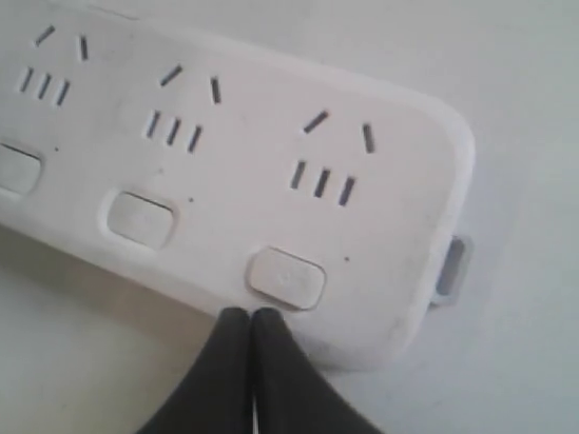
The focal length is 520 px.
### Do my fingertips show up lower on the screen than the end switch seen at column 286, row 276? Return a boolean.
True

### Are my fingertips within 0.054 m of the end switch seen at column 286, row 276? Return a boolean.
True

